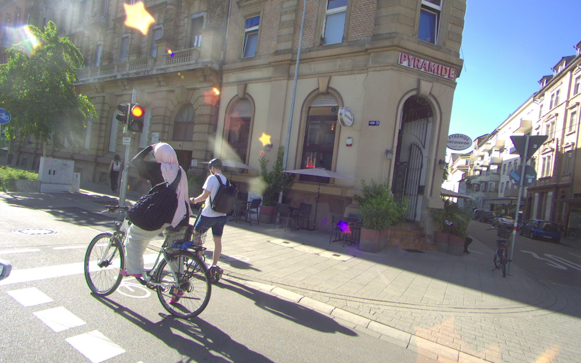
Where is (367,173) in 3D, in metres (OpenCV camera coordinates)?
(2.51, -0.51, 9.96)

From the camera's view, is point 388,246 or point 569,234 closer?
point 388,246

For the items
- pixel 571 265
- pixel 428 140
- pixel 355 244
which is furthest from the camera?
pixel 571 265

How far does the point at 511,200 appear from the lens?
119 ft

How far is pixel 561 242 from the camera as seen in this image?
70.4ft

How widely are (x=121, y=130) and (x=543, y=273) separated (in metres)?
21.0

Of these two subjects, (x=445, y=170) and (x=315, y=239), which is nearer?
(x=315, y=239)

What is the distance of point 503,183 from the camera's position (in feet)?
152

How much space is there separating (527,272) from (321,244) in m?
6.66

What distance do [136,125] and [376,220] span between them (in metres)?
7.12

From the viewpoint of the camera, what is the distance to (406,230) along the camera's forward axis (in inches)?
402

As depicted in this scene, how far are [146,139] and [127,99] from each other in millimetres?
2743

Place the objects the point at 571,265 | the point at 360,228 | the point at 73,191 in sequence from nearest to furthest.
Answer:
the point at 360,228 → the point at 571,265 → the point at 73,191

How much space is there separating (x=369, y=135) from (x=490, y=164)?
51.3 meters

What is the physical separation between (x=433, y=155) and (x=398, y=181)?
1884 millimetres

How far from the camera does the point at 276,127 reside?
12.0 metres

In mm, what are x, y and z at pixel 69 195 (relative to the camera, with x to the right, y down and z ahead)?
(-9505, 239, 12781)

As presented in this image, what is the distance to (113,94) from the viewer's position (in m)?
18.6

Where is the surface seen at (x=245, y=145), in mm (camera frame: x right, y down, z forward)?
(-2050, -1886, 13198)

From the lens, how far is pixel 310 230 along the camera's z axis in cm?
1085

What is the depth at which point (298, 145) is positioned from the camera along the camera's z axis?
1147 centimetres

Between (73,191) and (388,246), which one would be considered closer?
(388,246)

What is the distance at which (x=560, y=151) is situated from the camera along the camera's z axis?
27667 mm
